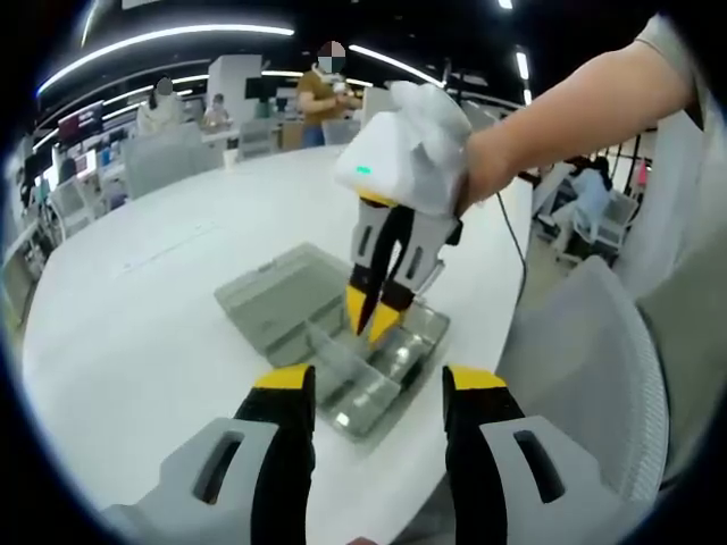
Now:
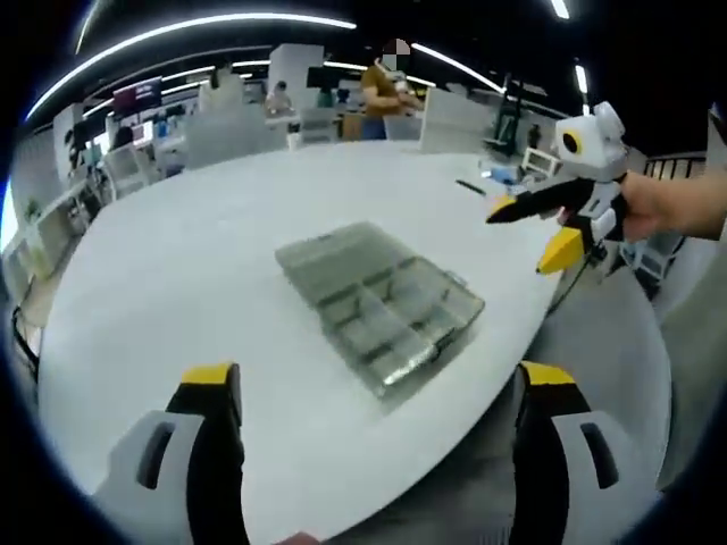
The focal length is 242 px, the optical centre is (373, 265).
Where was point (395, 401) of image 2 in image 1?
[372, 440]
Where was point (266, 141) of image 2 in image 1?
[204, 161]
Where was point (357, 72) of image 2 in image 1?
[295, 78]
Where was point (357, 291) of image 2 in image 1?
[305, 330]
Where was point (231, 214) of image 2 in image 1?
[170, 249]
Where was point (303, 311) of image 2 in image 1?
[252, 359]
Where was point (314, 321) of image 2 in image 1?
[267, 367]
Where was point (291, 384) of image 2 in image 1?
hidden
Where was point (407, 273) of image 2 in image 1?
hidden
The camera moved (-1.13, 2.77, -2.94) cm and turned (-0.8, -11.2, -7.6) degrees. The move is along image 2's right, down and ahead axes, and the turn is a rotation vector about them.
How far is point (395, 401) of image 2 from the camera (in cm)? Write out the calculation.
In image 1: (372, 440)
Lens distortion: too large to triangulate
Depth ≈ 21.4 cm
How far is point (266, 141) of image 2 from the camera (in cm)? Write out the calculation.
In image 1: (204, 161)
Lens distortion: too large to triangulate
Depth ≈ 109.5 cm
